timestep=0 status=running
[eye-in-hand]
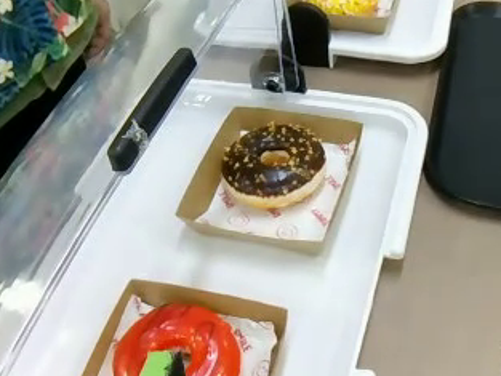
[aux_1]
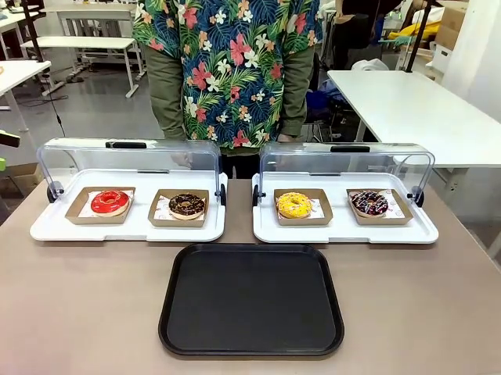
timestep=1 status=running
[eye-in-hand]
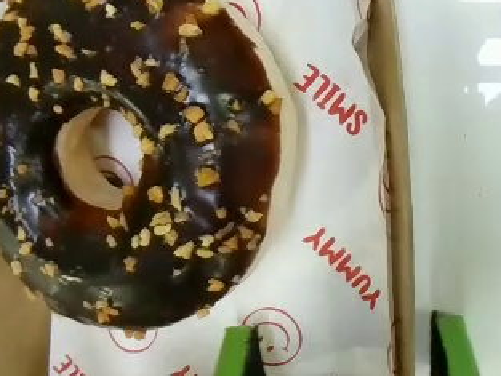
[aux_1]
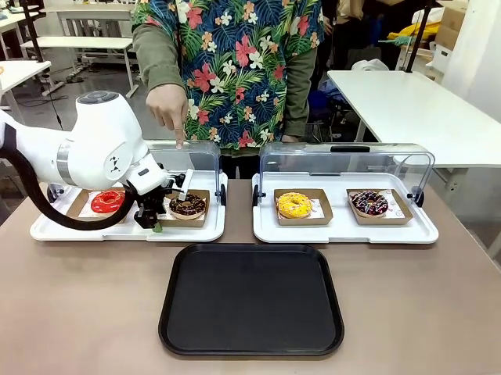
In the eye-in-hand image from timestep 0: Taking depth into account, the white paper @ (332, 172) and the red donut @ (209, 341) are 20 cm apart.
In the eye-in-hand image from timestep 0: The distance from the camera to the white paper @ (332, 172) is 52 cm.
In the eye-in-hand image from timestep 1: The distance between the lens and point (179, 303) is 13 cm.
